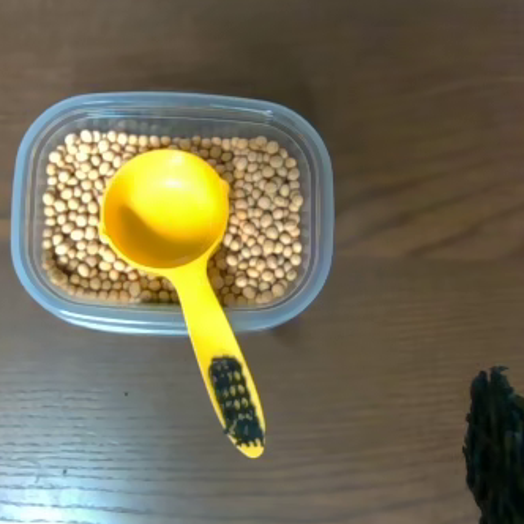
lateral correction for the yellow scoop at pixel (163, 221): left
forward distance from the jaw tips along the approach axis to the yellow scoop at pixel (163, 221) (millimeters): 182
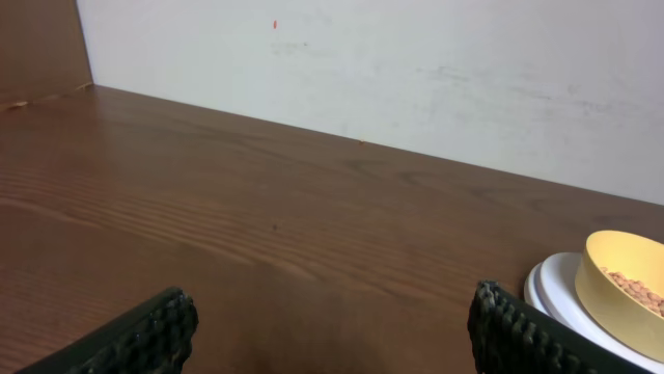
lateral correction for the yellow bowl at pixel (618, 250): right
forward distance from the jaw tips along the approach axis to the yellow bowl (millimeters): 194
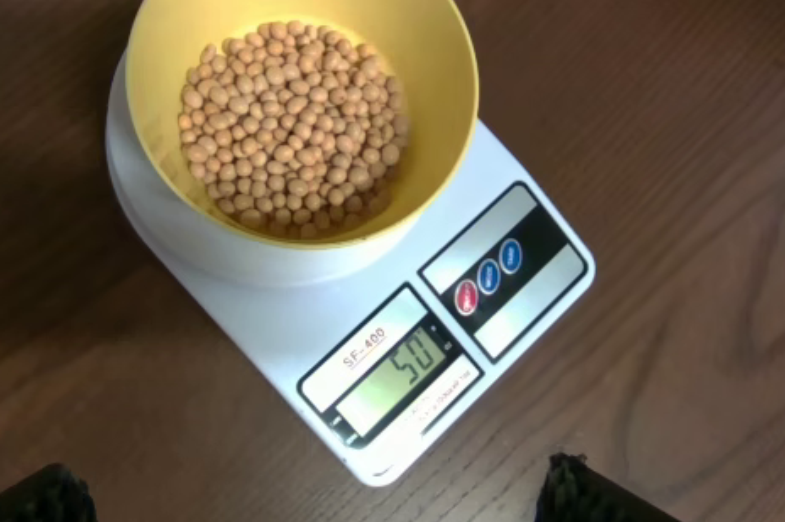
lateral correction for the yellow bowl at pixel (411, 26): right
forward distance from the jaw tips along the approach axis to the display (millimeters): 137
